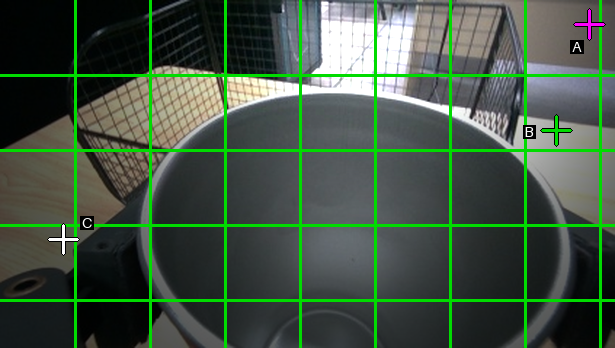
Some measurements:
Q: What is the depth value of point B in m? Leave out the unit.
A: 0.405
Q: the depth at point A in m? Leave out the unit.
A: 1.200
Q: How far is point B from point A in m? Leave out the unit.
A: 1.208
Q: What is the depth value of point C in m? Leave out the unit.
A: 0.311
